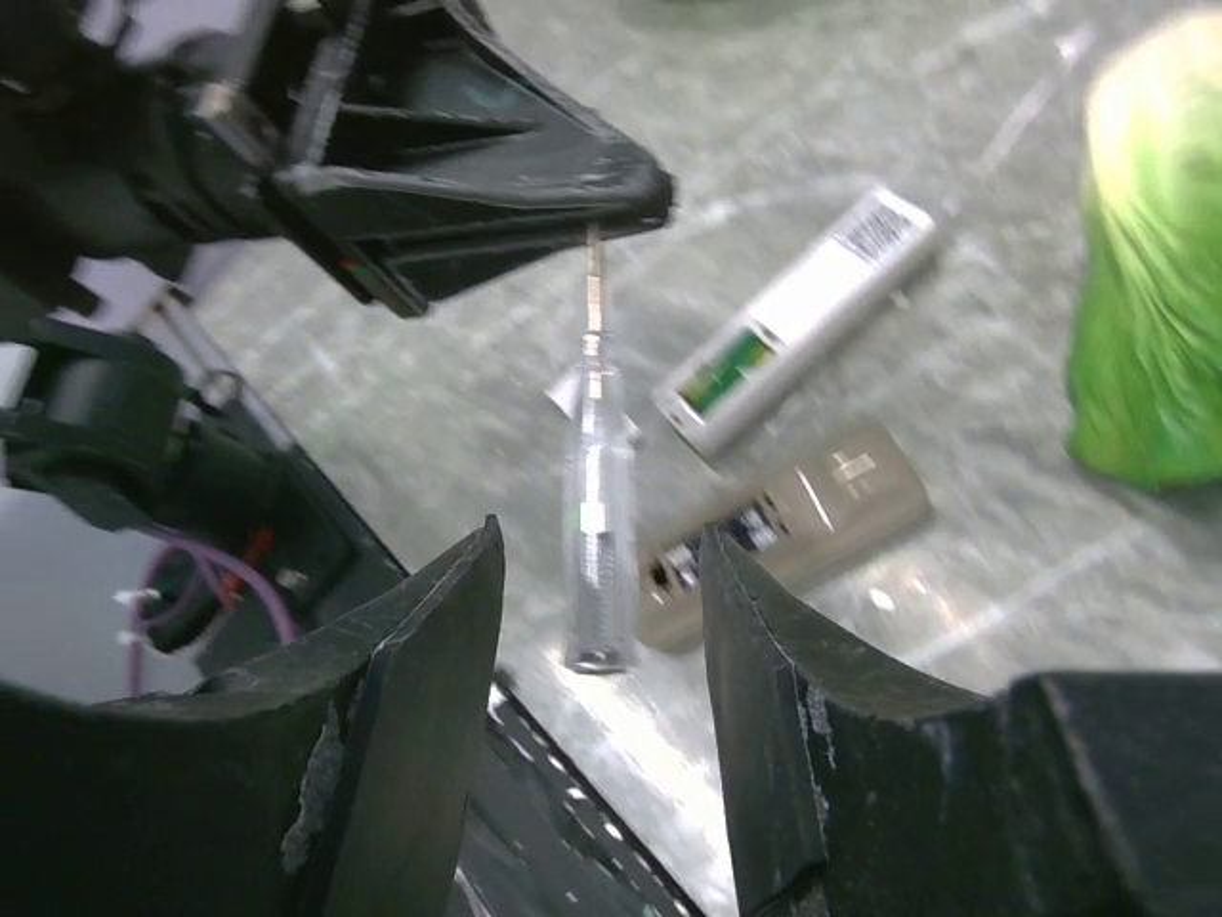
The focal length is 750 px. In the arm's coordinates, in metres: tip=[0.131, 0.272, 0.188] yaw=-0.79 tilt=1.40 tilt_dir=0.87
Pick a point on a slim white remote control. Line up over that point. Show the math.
Slim white remote control: pixel (871, 249)
Where the gripper would land: (597, 547)
Offset right in the picture ≈ 0.052 m
Offset up in the picture ≈ 0.193 m
Picture right, in the arm's axes = (cos(yaw), sin(yaw)) = (cos(-0.79), sin(-0.79)) = (0.704, -0.710)
Picture up, in the arm's axes = (-sin(yaw), cos(yaw)) = (0.710, 0.704)
Move = offset right × picture right + offset up × picture up = 0.052 × (0.704, -0.710) + 0.193 × (0.710, 0.704) = (0.174, 0.099) m
New position = tip + move = (0.131, 0.272) + (0.174, 0.099) = (0.305, 0.371) m
Distance to move = √(0.174² + 0.099²) = 0.200 m
Lined up already (within 0.02 m)? 0.200 ≥ 0.02, so no
